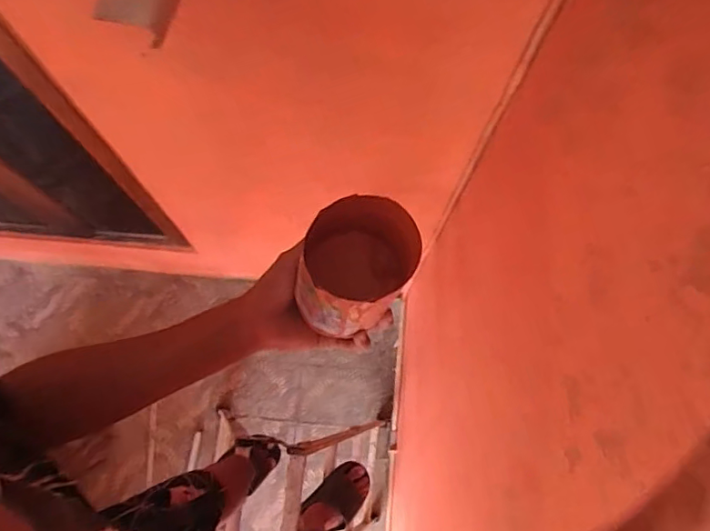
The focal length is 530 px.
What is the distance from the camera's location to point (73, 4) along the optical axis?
921 mm

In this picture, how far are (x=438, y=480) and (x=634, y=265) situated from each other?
1.84m

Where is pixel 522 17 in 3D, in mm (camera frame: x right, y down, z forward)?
(280, -414, 881)

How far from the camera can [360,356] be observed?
7.926ft

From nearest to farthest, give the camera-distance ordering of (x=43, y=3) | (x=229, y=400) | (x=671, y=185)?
(x=671, y=185) < (x=43, y=3) < (x=229, y=400)

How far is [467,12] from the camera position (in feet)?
2.91

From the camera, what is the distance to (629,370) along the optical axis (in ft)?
1.72

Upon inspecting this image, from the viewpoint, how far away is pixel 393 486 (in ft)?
7.42

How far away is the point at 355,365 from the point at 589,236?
1.85 metres

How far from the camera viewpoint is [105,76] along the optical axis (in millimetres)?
1105

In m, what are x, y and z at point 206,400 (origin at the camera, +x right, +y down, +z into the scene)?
(-0.666, 0.605, 2.360)

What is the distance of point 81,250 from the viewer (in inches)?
92.12

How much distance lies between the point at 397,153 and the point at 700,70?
0.91 meters

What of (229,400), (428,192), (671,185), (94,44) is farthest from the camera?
(229,400)

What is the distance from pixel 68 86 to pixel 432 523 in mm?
1949

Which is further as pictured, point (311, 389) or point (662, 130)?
point (311, 389)

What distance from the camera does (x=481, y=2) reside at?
0.86m

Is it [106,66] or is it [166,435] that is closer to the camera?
[106,66]

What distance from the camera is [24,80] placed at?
114.3 cm

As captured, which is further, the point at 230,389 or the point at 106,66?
the point at 230,389

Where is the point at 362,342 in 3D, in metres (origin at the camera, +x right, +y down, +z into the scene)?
(0.007, 0.069, 0.472)

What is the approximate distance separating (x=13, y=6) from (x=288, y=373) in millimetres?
1796

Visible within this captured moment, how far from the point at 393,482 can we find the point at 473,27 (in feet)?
6.26
